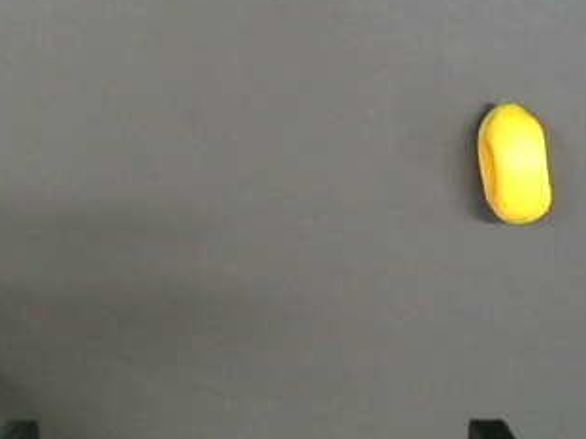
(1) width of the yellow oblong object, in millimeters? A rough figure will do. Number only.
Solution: 46
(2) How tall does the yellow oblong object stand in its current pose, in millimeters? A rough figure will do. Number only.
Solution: 47
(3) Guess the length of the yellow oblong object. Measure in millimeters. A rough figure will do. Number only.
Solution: 83
